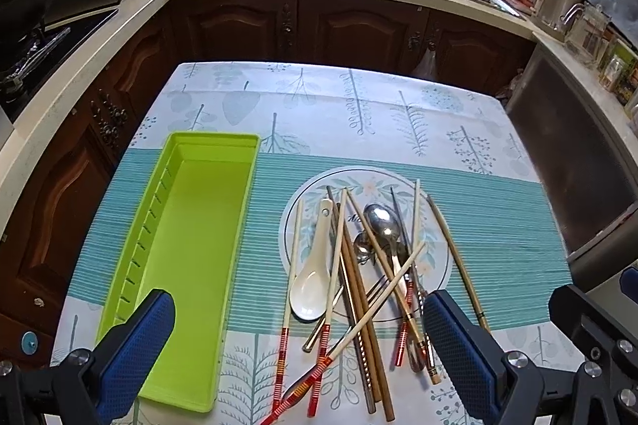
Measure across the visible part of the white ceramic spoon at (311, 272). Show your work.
Actual size: about 12.4 cm
Endpoints: (304, 321), (322, 199)
Apparent size = sqrt((322 - 304)^2 + (321 - 199)^2) = 123 px
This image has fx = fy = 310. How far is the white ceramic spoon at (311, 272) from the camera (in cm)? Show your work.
Depth = focal length * actual size / apparent size = 310 * 12.4 / 123 = 31.3 cm
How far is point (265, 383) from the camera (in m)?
0.251
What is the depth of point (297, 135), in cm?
42.4
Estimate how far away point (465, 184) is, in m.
0.388
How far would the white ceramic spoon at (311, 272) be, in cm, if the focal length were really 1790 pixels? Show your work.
Depth = focal length * actual size / apparent size = 1790 * 12.4 / 123 = 180.5 cm
